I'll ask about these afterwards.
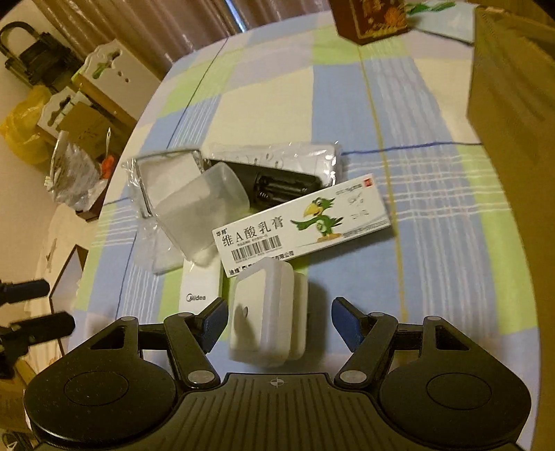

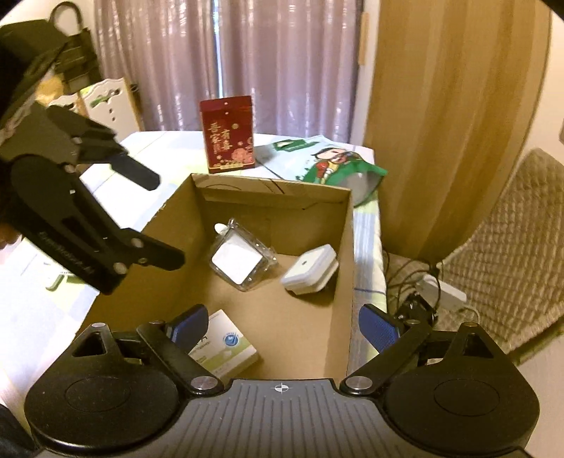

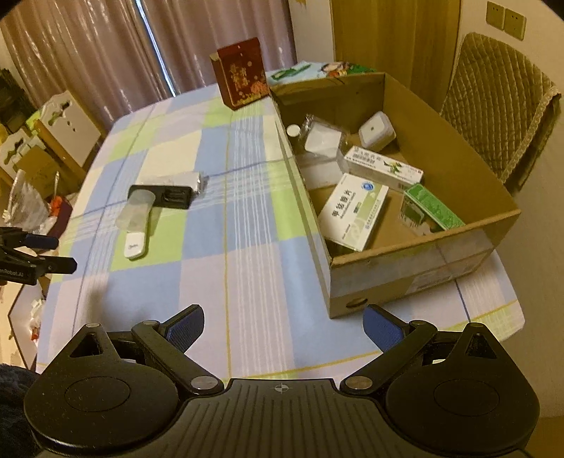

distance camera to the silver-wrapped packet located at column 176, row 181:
17.5 inches.
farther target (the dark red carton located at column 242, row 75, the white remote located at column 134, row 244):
The dark red carton.
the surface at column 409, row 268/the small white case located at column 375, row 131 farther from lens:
The small white case located at column 375, row 131.
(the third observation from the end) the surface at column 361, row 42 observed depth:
11.5 inches.
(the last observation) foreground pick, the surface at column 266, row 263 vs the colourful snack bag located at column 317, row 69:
The surface at column 266, row 263.
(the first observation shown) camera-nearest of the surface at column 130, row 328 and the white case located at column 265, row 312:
The surface at column 130, row 328.
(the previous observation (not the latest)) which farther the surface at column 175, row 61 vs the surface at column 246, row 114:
The surface at column 175, row 61.
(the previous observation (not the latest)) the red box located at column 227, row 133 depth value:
19.6 inches.
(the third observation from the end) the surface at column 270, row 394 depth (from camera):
2.0 inches.
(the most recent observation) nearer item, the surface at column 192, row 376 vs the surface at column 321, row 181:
The surface at column 192, row 376.
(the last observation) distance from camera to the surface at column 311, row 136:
16.5 inches.
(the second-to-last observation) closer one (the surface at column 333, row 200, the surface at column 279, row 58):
The surface at column 333, row 200.
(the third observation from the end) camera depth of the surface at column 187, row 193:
8.0 inches.
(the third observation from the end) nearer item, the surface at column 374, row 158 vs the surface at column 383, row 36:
The surface at column 374, row 158.
